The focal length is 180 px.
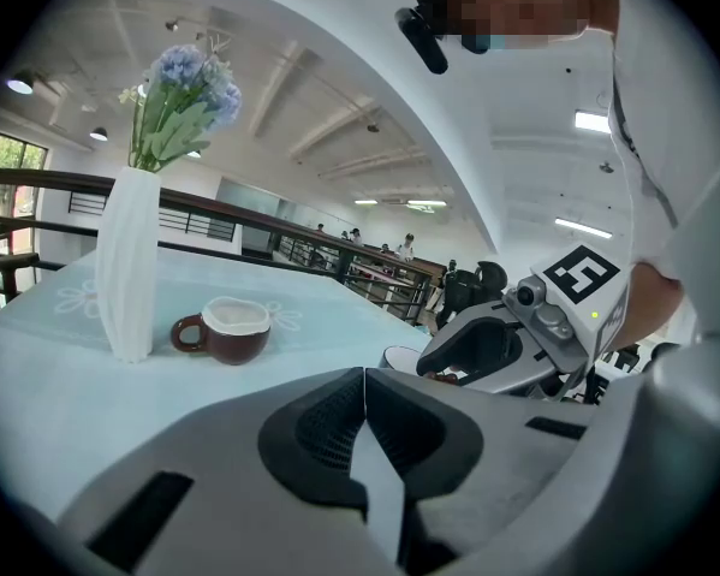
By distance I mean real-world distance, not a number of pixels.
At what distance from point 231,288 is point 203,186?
5587mm

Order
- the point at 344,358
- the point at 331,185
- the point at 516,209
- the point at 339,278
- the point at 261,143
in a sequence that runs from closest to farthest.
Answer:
the point at 344,358, the point at 339,278, the point at 516,209, the point at 261,143, the point at 331,185

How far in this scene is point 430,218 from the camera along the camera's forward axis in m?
4.974

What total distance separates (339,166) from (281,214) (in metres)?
2.392

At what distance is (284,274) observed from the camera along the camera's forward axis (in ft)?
2.509

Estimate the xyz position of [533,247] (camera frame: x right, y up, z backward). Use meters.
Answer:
(4.359, 0.982, -3.461)

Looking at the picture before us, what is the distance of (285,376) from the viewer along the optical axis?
24.0 cm

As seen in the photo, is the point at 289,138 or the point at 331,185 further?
the point at 331,185

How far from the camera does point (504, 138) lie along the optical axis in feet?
6.152

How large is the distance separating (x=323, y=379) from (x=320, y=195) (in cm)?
635.4

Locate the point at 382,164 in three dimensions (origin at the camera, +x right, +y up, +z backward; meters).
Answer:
(0.546, 3.006, -3.851)

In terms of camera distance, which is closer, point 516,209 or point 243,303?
point 243,303

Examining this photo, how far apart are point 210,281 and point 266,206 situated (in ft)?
19.234

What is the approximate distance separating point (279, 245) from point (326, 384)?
20.390 feet

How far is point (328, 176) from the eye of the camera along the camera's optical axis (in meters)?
5.178

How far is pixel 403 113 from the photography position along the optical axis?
1.093m

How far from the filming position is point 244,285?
0.488 m

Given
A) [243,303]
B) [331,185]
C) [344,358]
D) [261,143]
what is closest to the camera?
[243,303]

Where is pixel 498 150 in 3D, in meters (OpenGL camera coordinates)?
(2.373, 2.334, -2.172)

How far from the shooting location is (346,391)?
88mm

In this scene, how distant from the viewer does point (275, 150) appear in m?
4.257

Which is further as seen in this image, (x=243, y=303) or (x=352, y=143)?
(x=352, y=143)

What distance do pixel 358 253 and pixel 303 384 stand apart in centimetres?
118.3
